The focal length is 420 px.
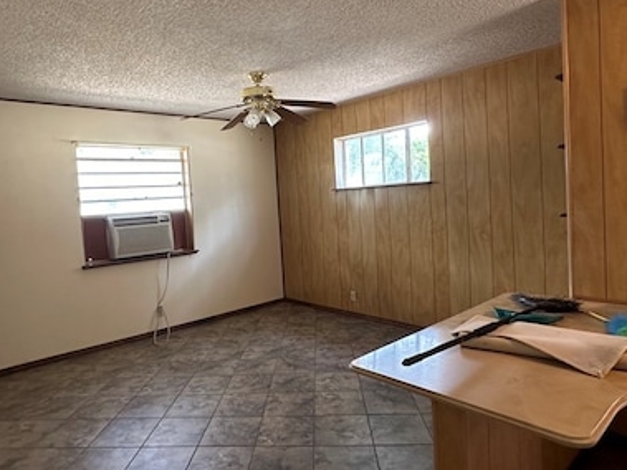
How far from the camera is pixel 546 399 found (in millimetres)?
1115

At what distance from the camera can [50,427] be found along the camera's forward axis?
2.54 metres

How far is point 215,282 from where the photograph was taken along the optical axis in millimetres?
4785

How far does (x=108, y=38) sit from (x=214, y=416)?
236cm

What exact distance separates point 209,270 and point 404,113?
2.68 metres

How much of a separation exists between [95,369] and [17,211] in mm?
1509

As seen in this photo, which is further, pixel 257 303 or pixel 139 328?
pixel 257 303

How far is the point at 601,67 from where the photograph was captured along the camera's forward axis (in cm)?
209

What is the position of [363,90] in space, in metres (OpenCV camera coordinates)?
(0.44, -1.37, 3.89)

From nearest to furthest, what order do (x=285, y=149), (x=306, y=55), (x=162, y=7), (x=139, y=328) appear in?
1. (x=162, y=7)
2. (x=306, y=55)
3. (x=139, y=328)
4. (x=285, y=149)

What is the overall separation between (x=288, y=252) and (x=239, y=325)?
3.94 feet

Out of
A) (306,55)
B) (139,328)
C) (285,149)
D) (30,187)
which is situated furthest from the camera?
(285,149)

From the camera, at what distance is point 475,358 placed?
1.41m

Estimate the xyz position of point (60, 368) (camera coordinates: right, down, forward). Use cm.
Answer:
(-220, 114, 349)

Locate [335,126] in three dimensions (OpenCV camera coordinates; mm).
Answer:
(211, -1205, 4549)

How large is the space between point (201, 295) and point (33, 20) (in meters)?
3.20

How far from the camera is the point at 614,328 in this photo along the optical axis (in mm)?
1528

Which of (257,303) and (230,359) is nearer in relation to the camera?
(230,359)

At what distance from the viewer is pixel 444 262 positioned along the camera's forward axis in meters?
3.89

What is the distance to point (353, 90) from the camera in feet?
12.7

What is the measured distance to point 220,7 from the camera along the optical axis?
1999mm

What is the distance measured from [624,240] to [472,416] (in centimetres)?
135
